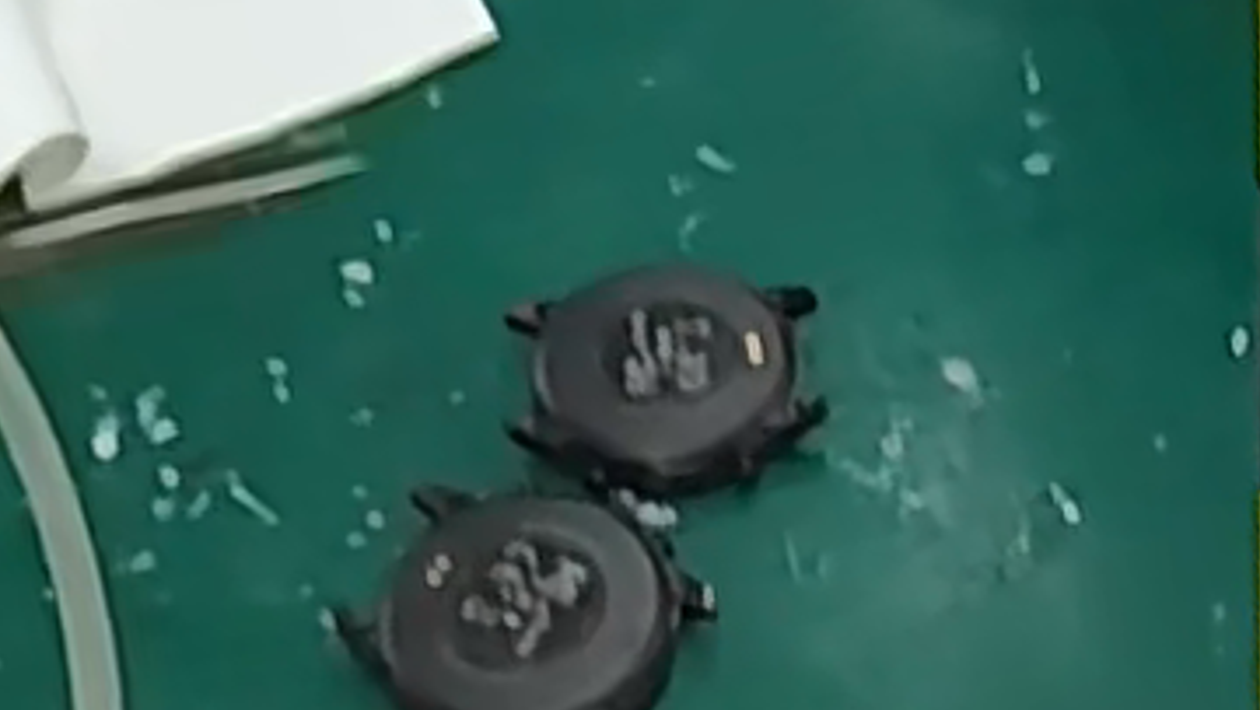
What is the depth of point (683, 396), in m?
0.351
